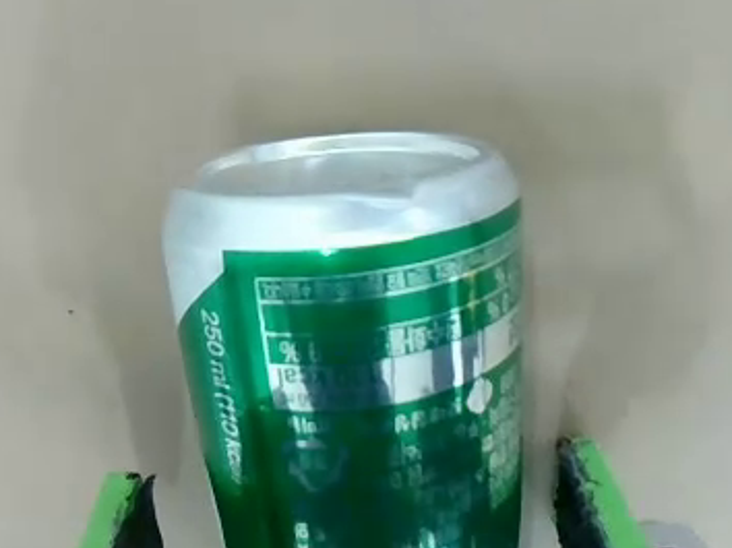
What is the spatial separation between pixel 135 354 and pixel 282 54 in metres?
0.070

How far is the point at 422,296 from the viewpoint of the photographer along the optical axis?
0.330 ft

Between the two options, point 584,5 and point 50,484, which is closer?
point 584,5

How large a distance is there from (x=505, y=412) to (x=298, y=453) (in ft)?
0.109

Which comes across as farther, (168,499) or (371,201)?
(168,499)

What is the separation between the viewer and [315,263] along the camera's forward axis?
97mm

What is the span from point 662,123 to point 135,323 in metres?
0.111

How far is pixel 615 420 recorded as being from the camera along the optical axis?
0.147 m

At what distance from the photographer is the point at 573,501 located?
0.413 feet

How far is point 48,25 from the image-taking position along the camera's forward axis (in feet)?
0.427

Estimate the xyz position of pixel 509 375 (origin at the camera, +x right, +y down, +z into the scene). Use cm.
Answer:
(2.2, 1.6, 11.4)

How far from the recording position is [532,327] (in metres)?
0.142

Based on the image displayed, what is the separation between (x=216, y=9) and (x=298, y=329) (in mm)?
64

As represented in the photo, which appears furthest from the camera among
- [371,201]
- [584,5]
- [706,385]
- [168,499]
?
[168,499]

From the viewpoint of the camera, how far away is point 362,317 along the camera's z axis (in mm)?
100

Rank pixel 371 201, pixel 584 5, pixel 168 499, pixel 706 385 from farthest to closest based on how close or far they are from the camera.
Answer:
pixel 168 499 > pixel 706 385 > pixel 584 5 > pixel 371 201

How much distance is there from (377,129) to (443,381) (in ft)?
0.163

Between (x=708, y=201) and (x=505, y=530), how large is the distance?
0.071m

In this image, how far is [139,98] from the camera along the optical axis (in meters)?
0.134

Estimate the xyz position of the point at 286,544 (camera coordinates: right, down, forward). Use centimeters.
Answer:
(-1.3, 4.3, 11.3)

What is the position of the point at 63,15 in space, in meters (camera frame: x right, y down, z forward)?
(-0.058, -0.050, 0.129)

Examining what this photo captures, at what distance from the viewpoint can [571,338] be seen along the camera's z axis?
0.142m

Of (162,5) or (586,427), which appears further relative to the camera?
(586,427)
